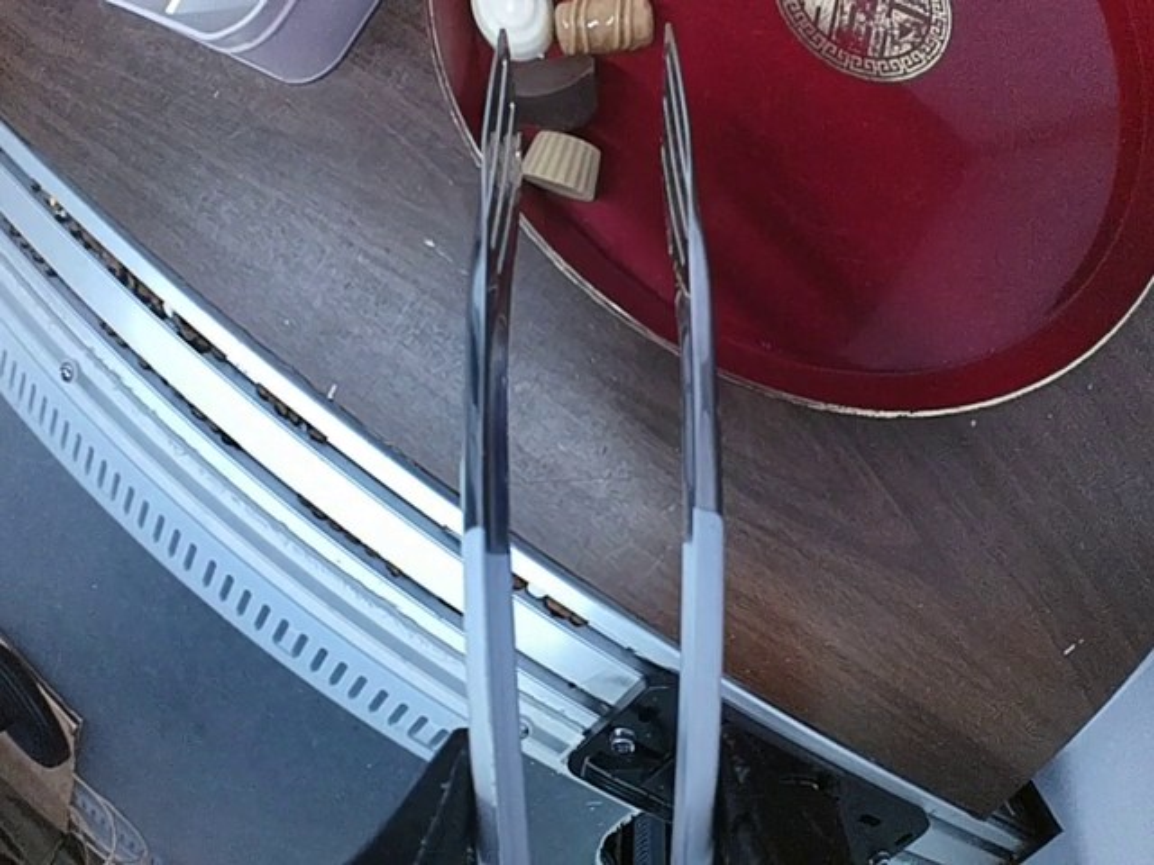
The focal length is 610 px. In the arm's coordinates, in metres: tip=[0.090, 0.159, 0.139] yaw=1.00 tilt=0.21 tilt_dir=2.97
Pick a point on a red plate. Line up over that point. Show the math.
Red plate: at (931, 238)
Where the gripper would land: (623, 496)
Offset right in the picture ≈ 0.111 m
Offset up in the picture ≈ 0.095 m
Picture right, in the arm's axes = (cos(yaw), sin(yaw)) = (cos(1.00), sin(1.00)) = (0.540, 0.841)
Picture up, in the arm's axes = (-sin(yaw), cos(yaw)) = (-0.841, 0.540)
Move = offset right * picture right + offset up * picture up = 0.111 * (0.540, 0.841) + 0.095 * (-0.841, 0.540) = (-0.020, 0.145) m
Goal = tip + move = (0.090, 0.159) + (-0.020, 0.145) = (0.070, 0.304) m
Distance to move = sqrt((-0.020)^2 + 0.145^2) = 0.146 m
Lined up before moving (within 0.02 m)? 0.146 >= 0.02, so no
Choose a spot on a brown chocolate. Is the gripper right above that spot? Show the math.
Brown chocolate: at (554, 91)
Where the gripper would land: (623, 496)
Offset right in the picture ≈ -0.018 m
Offset up in the picture ≈ 0.136 m
Picture right, in the arm's axes = (cos(yaw), sin(yaw)) = (cos(1.00), sin(1.00)) = (0.540, 0.841)
Picture up, in the arm's axes = (-sin(yaw), cos(yaw)) = (-0.841, 0.540)
Move = offset right * picture right + offset up * picture up = -0.018 * (0.540, 0.841) + 0.136 * (-0.841, 0.540) = (-0.124, 0.058) m
Goal = tip + move = (0.090, 0.159) + (-0.124, 0.058) = (-0.034, 0.217) m
Distance to move = sqrt((-0.124)^2 + 0.058^2) = 0.137 m
Lined up (within 0.02 m)? 0.137 >= 0.02, so no
